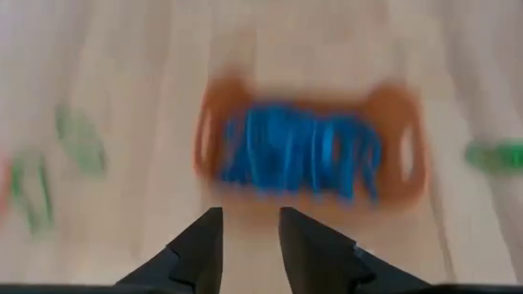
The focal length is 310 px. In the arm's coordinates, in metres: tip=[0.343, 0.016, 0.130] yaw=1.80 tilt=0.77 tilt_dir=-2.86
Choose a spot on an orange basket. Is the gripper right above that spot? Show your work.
Orange basket: at (387, 109)
Where the gripper would land: (247, 271)
Offset right in the image ≈ 0.112 m
Offset up in the image ≈ 0.115 m
Image right, in the arm's axes = (cos(yaw), sin(yaw)) = (cos(1.80), sin(1.80)) = (-0.227, 0.974)
Image up, in the arm's axes = (-sin(yaw), cos(yaw)) = (-0.974, -0.227)
Move = offset right × image right + offset up × image up = 0.112 × (-0.227, 0.974) + 0.115 × (-0.974, -0.227) = (-0.137, 0.083) m
New position = tip + move = (0.343, 0.016) + (-0.137, 0.083) = (0.206, 0.099) m
Distance to move = √((-0.137)² + 0.083²) = 0.160 m
Lined up (within 0.02 m)? 0.160 ≥ 0.02, so no
